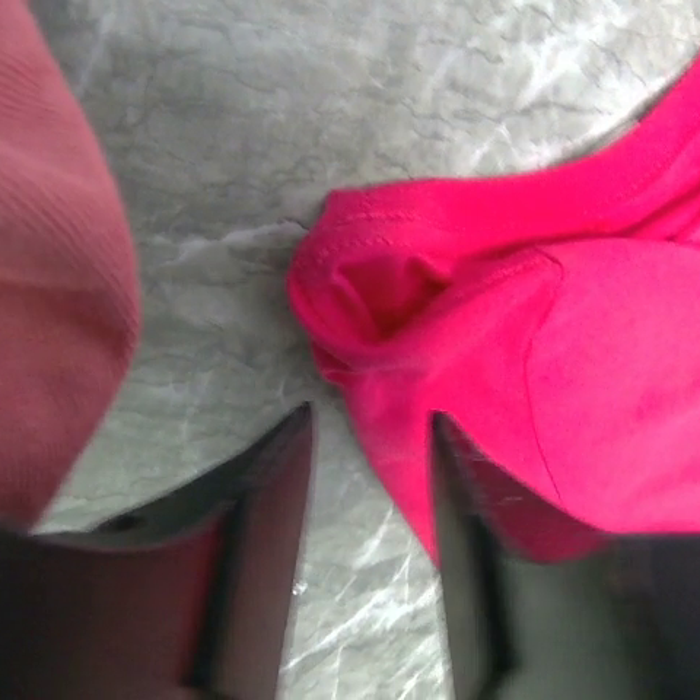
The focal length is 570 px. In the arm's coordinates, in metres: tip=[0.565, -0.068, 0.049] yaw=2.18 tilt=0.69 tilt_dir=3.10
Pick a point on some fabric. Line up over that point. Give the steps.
Fabric: at (633, 317)
Going straight down, the gripper lands at: (344, 395)
Offset right in the picture ≈ 0.110 m
Offset up in the picture ≈ 0.011 m
Picture right, in the arm's axes = (cos(yaw), sin(yaw)) = (cos(2.18), sin(2.18)) = (-0.572, 0.820)
Picture up, in the arm's axes = (-sin(yaw), cos(yaw)) = (-0.820, -0.572)
Move = offset right × picture right + offset up × picture up = 0.110 × (-0.572, 0.820) + 0.011 × (-0.820, -0.572) = (-0.072, 0.084) m
Goal = tip + move = (0.565, -0.068) + (-0.072, 0.084) = (0.493, 0.016) m
Distance to move = √((-0.072)² + 0.084²) = 0.111 m
Lined up before the move (within 0.02 m)? 0.111 ≥ 0.02, so no
